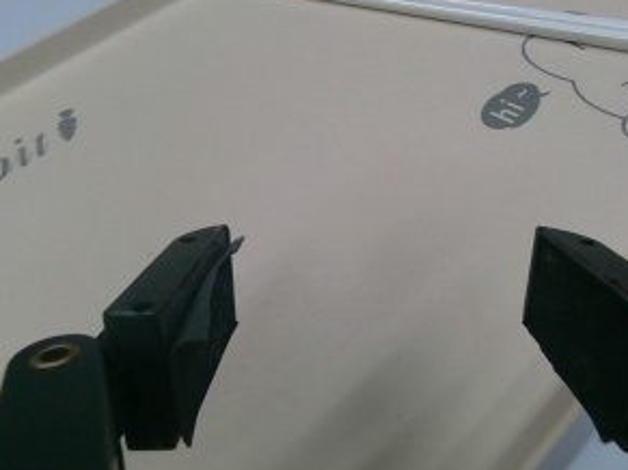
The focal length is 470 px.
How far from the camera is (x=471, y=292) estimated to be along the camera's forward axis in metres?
0.151

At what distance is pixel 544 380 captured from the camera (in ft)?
0.440

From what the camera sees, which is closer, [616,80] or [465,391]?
[465,391]

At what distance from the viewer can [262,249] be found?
16.9 cm

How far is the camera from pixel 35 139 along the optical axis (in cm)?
21.2

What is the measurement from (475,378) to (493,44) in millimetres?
155

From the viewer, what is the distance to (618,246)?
15.3 cm

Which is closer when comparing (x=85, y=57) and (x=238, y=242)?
(x=238, y=242)

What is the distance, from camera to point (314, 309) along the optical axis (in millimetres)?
155

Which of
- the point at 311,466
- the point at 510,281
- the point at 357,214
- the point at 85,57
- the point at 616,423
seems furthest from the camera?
the point at 85,57

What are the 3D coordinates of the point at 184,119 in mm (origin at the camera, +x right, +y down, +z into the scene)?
(-56, -50, 208)

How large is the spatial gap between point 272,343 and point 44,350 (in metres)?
0.087

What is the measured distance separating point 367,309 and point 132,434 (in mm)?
93

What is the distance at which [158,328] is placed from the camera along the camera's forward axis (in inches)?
2.66

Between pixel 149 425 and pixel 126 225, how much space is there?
0.124 meters

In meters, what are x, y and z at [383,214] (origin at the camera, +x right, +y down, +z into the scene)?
(0.025, -0.007, 0.171)

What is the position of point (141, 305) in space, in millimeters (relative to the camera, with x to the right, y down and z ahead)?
(-25, 10, 70)

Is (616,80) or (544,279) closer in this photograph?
(544,279)

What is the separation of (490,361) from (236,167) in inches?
4.67

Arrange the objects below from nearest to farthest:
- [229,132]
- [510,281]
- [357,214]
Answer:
[510,281]
[357,214]
[229,132]

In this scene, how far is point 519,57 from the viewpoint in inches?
8.08

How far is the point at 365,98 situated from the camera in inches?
7.98

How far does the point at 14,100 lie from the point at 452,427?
236 millimetres
